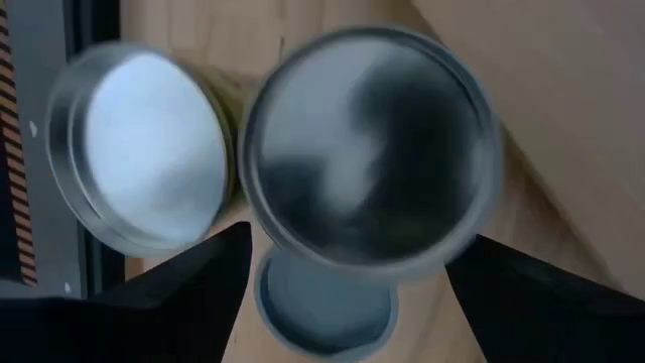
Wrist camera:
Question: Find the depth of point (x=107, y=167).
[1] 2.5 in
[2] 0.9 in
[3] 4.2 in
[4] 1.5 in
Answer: [3] 4.2 in

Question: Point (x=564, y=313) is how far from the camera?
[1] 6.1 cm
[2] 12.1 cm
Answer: [1] 6.1 cm

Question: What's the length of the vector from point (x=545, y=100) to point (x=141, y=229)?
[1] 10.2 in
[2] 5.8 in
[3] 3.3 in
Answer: [2] 5.8 in

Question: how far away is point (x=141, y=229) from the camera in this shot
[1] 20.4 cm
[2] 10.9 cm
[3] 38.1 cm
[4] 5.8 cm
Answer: [2] 10.9 cm

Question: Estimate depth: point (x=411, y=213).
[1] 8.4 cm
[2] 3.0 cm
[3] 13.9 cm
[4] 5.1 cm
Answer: [1] 8.4 cm

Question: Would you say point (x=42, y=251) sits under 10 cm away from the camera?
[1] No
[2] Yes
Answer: [1] No

